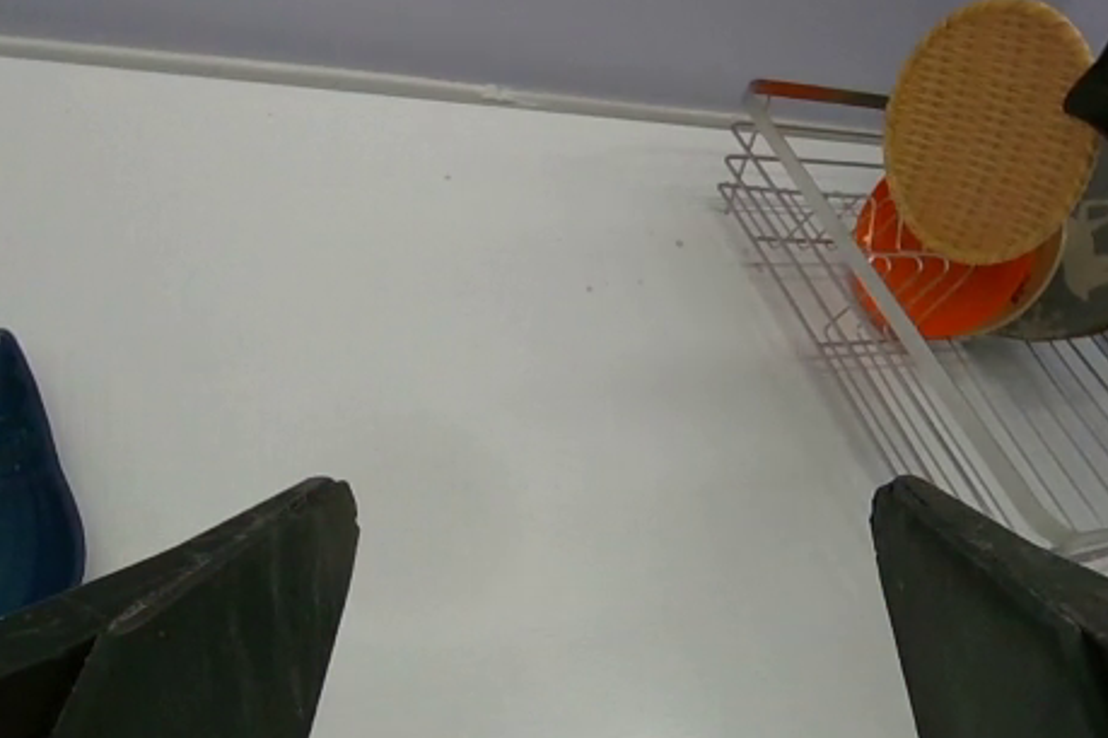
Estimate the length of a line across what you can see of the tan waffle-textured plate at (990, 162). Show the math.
Actual size ≈ 17.4 cm
Edges: (978, 2), (1001, 262)
Size in pixels = √((1001 - 978)² + (262 - 2)²) = 261 px
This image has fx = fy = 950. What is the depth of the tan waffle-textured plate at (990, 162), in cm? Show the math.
Depth = focal length · actual size / size in pixels = 950 · 17.4 / 261 = 63.3 cm
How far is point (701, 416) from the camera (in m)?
0.601
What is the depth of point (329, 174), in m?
0.614
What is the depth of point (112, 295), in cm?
49.2
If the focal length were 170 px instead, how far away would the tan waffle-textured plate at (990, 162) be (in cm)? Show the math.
Depth = focal length · actual size / size in pixels = 170 · 17.4 / 261 = 11.3 cm
